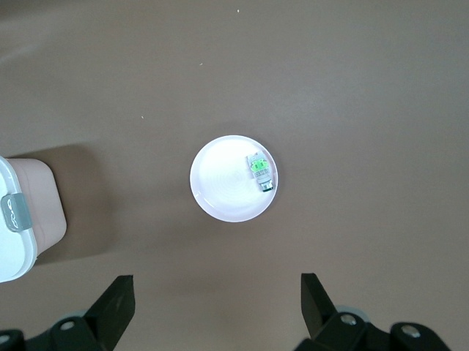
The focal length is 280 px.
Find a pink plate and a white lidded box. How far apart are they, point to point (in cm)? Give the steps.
Pink plate: at (220, 182), depth ≈ 60.8 cm
White lidded box: at (15, 242), depth ≈ 48.9 cm
Gap across the image ≈ 36.5 cm
Depth gap = 60.8 - 48.9 = 11.9 cm
Straight-line distance = √(gap across the image² + depth gap²) = √(36.5² + 11.9²) = 38.4 cm
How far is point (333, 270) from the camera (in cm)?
62.6
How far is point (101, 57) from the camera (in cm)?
59.3
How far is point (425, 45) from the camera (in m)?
0.557
